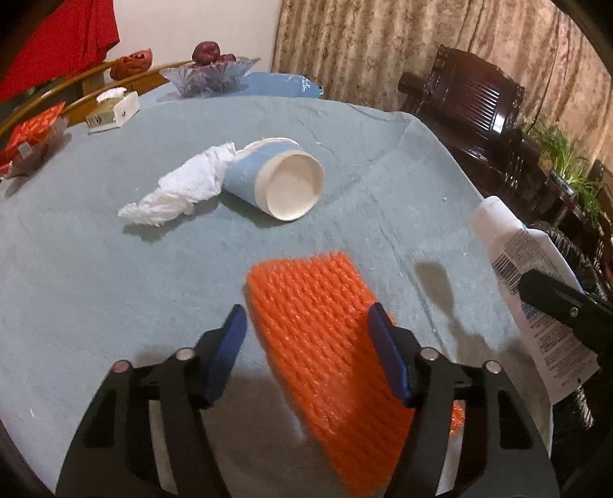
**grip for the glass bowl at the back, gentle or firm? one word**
Gentle

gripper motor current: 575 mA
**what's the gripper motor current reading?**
The gripper motor current is 575 mA.

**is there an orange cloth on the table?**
Yes, there's an orange cloth on the table.

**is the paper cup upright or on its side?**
on its side

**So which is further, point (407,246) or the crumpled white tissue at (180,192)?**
Point (407,246).

